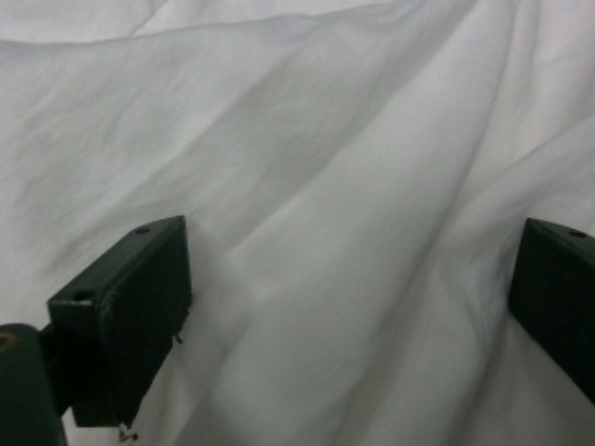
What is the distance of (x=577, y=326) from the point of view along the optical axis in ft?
0.248

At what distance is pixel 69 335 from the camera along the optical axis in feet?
0.208

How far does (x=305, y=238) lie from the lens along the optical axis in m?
0.124

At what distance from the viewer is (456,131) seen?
132 mm

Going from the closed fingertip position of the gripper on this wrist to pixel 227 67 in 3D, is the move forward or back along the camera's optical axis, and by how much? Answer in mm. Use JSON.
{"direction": "forward", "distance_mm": 30}

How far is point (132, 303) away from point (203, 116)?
0.269 ft

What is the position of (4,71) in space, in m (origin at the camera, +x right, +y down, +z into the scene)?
(-0.103, -0.054, 0.145)

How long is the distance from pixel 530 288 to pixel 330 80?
90mm

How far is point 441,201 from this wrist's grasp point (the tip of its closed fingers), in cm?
3.7

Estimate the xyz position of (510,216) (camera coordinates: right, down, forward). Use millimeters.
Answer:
(56, -2, 104)

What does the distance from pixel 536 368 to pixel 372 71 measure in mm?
102

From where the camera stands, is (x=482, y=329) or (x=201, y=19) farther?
(x=201, y=19)

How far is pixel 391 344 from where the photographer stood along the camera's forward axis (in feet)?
0.318

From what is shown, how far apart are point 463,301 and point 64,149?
13.4cm

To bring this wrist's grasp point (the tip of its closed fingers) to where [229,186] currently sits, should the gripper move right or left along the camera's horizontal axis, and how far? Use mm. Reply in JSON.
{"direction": "left", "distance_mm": 34}

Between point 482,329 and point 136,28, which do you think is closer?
point 482,329

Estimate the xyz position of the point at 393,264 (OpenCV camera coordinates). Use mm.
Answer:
(25, 11, 103)

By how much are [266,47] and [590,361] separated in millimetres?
130

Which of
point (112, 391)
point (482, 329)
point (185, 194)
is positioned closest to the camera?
point (112, 391)

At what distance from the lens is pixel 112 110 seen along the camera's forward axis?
141 mm

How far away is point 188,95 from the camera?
141 mm

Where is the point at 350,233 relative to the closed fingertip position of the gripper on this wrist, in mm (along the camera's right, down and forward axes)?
(4, -3, 11)

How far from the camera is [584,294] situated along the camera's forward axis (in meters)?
0.074

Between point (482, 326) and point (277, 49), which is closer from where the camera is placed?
point (482, 326)

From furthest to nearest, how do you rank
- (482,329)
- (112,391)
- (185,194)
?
(185,194) > (482,329) > (112,391)

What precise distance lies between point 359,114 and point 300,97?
0.021m

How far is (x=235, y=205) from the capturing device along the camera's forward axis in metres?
0.131
